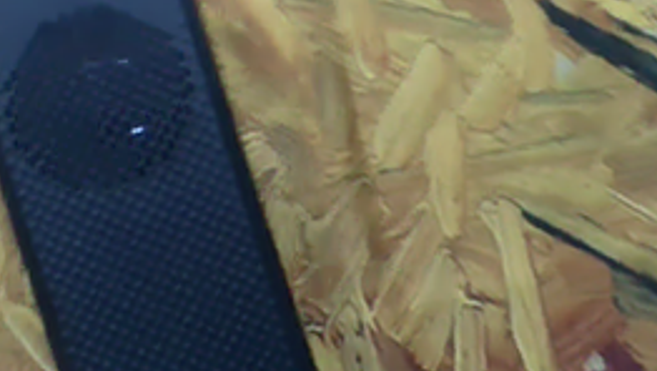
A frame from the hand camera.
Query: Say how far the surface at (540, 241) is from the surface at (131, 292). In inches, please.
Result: 5.1 inches
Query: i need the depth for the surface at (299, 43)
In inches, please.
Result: 12.9 inches
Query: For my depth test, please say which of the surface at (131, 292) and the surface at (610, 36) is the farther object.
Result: the surface at (610, 36)
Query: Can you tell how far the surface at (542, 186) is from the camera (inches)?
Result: 13.2 inches
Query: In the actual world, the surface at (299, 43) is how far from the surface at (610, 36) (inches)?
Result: 3.6 inches
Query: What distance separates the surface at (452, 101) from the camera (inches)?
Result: 13.1 inches
